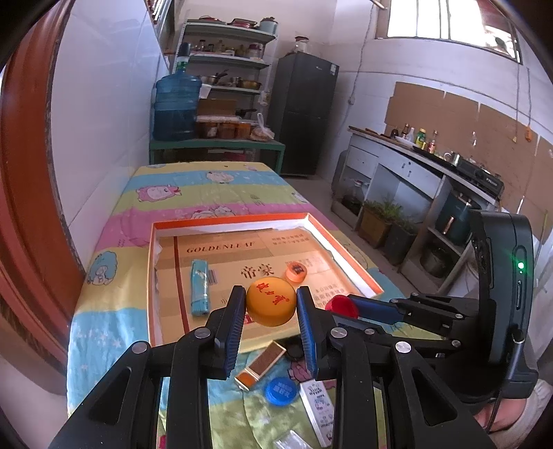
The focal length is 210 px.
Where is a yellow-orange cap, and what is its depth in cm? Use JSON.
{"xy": [271, 301], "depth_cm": 11.4}
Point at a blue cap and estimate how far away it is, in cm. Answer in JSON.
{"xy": [281, 390], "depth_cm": 16.2}
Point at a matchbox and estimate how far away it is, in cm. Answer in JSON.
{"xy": [261, 364], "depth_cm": 17.9}
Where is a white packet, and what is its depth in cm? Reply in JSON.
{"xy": [320, 408], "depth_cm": 15.1}
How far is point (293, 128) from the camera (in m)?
2.066
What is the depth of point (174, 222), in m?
0.324
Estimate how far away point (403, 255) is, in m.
1.213
